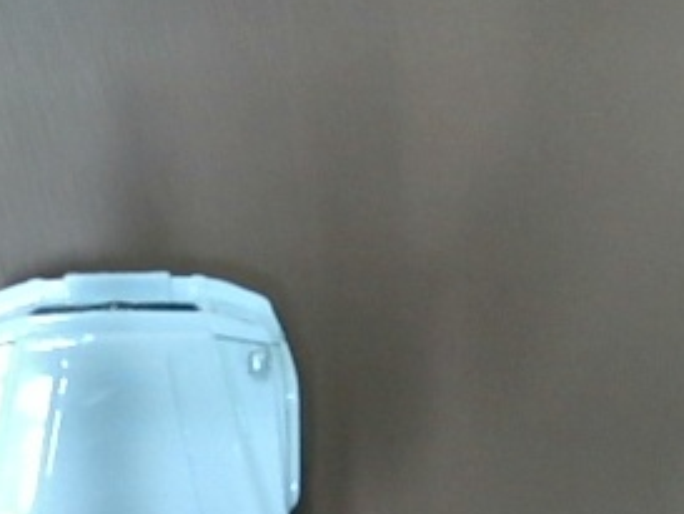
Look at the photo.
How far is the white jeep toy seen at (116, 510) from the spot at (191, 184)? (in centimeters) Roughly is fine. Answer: about 5 cm
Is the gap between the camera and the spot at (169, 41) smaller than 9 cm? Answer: nope
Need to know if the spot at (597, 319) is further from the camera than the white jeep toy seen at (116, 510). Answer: yep
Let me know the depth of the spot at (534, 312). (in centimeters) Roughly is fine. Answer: about 16 cm
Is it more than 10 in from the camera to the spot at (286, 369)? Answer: nope
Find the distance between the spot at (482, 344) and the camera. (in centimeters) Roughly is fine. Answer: about 16 cm
